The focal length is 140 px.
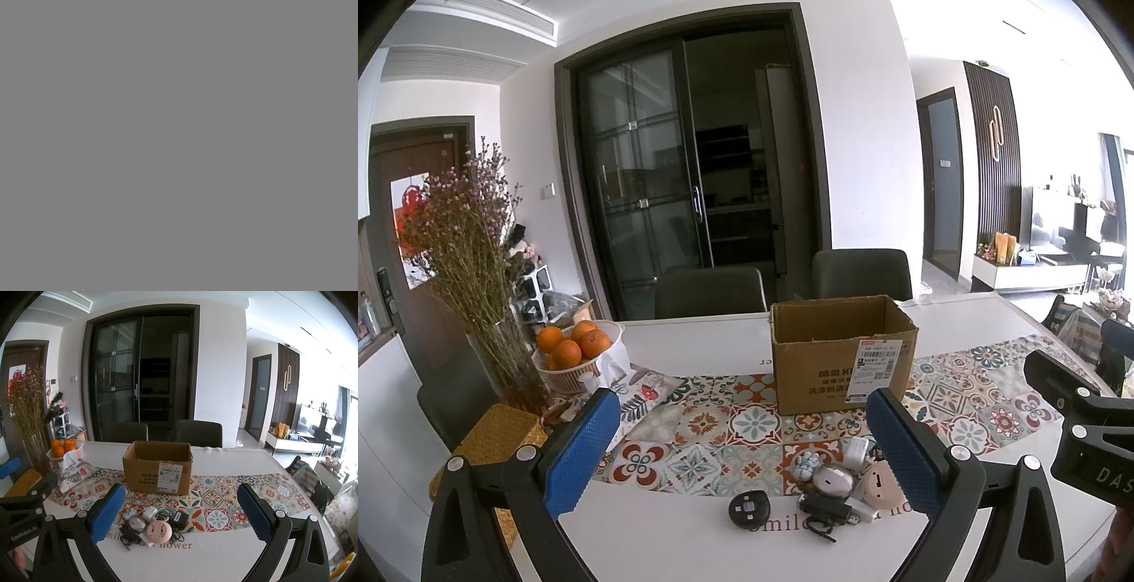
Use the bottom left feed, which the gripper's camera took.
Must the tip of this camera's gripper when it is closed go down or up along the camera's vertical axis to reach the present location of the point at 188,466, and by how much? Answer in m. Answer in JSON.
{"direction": "down", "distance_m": 0.033}

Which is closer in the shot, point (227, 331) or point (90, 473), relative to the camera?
point (90, 473)

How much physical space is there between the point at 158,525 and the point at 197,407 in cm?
145.8

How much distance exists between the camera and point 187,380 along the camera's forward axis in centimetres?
165.4

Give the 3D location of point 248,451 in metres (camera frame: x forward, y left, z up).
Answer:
(0.863, -0.463, -0.042)

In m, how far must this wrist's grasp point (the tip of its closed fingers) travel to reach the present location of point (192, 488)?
0.440

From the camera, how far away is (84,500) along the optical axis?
16.04 inches

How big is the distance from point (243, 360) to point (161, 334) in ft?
4.329

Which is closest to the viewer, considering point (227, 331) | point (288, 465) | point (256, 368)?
point (227, 331)

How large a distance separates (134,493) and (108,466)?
0.248 m

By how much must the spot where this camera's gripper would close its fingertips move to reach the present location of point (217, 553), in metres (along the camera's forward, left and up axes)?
(0.159, -0.101, -0.265)

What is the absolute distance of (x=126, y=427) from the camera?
926mm

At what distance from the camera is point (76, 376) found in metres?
1.362

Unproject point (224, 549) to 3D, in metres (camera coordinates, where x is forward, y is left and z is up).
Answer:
(0.298, -0.124, -0.298)

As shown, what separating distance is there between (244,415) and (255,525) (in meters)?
4.102

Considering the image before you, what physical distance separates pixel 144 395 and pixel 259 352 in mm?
3039

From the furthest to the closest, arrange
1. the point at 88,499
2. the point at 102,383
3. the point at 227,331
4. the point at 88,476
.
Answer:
1. the point at 102,383
2. the point at 227,331
3. the point at 88,476
4. the point at 88,499

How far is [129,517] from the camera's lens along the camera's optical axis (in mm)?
369

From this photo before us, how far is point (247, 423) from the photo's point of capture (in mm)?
3675

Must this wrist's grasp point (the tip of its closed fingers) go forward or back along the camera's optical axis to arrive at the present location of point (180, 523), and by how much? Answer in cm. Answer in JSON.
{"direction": "forward", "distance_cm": 22.7}

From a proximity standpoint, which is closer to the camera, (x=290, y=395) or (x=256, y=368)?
(x=290, y=395)

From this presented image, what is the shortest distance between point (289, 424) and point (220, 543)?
321.8cm

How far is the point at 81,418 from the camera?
64.63 inches

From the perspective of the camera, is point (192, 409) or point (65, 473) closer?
point (65, 473)

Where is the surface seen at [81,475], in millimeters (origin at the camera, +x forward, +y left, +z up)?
(488, 446, -134)

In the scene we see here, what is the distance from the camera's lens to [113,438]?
0.930 meters

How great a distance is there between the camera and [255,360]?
9.277 feet
